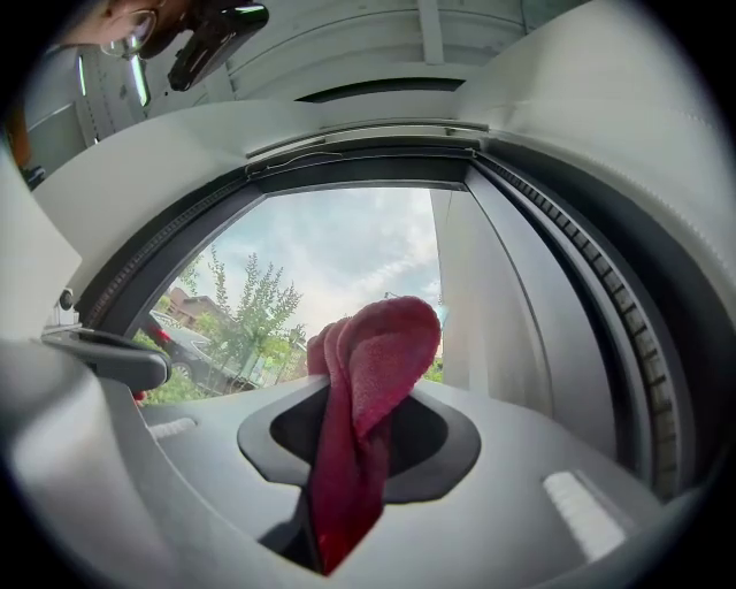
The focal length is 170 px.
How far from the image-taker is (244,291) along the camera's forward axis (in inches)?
104.20

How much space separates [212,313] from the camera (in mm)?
2409

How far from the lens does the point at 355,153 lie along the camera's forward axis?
13.76 inches

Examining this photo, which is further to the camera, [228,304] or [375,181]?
[228,304]

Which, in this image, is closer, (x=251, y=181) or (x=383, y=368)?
(x=383, y=368)

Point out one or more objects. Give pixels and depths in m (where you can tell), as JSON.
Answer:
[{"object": "cloth", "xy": [372, 368], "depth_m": 0.078}, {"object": "glass", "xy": [345, 259]}]

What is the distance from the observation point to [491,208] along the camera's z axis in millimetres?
232

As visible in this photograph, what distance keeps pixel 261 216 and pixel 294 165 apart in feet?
9.036

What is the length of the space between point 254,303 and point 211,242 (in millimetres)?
2729

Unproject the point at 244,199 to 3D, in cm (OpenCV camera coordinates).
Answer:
(-39.0, -29.0, 44.6)

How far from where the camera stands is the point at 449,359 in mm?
724

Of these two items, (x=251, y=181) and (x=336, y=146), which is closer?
(x=336, y=146)

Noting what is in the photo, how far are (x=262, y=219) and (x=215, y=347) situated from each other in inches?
93.31

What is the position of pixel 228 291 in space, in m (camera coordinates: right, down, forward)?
(-2.305, 0.008, 2.436)

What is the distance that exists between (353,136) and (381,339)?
507 mm

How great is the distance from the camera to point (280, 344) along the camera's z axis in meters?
2.728

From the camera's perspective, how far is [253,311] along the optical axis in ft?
8.662

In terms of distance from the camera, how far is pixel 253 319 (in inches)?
103.89
